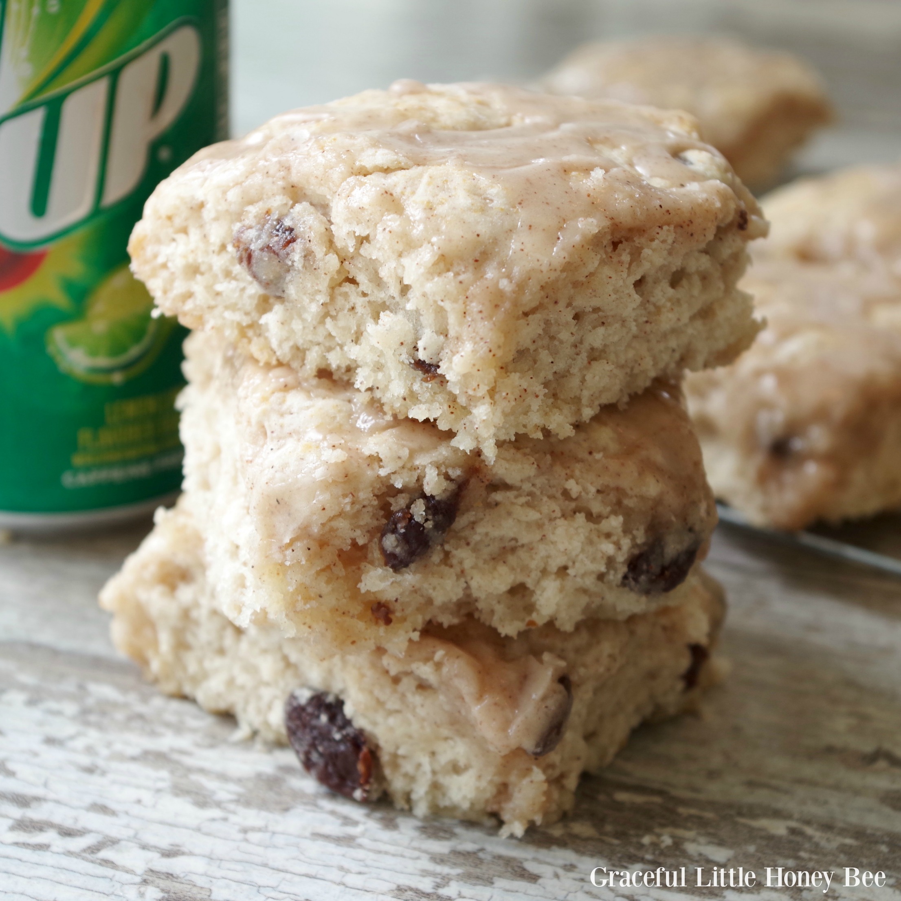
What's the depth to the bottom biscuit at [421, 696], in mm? 211 mm
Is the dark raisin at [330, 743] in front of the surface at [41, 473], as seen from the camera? yes
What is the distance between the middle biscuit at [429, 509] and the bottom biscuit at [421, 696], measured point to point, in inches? 1.0 in
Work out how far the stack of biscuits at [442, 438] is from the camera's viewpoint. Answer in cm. 20.1 cm
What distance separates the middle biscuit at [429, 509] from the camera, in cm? 20.0 cm
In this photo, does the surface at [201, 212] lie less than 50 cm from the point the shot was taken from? yes
